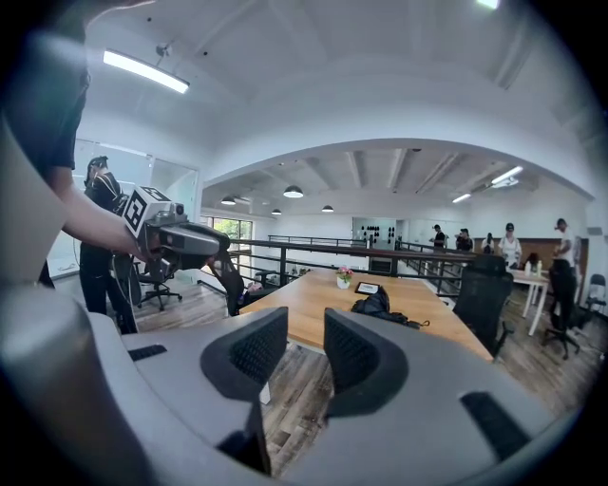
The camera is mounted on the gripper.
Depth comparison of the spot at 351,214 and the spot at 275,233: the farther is the spot at 275,233.
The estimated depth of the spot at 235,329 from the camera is 7 cm.
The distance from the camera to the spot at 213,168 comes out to 257 cm.
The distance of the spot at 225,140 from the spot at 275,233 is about 534 cm.
